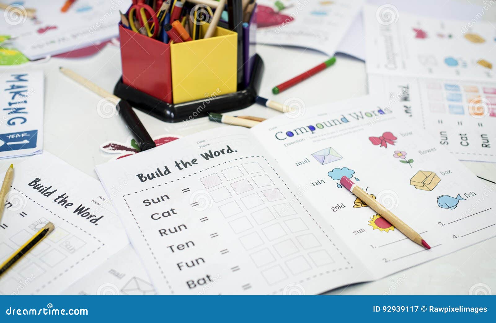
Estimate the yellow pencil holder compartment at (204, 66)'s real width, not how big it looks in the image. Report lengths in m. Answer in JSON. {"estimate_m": 0.078}
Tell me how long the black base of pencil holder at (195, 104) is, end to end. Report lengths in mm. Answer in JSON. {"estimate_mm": 156}
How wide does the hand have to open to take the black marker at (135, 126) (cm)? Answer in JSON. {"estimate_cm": 1.5}
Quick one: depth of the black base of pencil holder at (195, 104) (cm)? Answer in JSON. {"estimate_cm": 74.2}
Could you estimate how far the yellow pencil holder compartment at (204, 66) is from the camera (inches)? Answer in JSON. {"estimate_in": 28.5}
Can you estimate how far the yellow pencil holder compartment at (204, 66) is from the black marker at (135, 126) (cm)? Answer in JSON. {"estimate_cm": 9.6}
